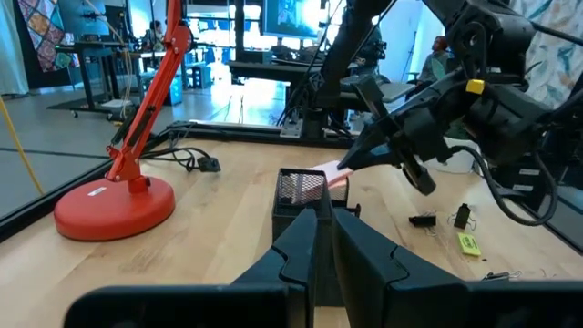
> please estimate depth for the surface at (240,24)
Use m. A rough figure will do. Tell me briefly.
The distance from the camera to the surface at (240,24) is 1.32 m.
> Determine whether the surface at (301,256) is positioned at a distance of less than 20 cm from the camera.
Yes
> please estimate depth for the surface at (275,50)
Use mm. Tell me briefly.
Relative to the camera, the surface at (275,50) sits at a depth of 1351 mm.
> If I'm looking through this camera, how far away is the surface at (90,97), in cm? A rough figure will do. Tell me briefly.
Looking through the camera, the surface at (90,97) is about 381 cm away.
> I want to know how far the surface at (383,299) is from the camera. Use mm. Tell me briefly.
Measured from the camera, the surface at (383,299) is 60 mm away.
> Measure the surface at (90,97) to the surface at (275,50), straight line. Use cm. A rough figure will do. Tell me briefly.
The surface at (90,97) and the surface at (275,50) sit about 358 cm from each other.
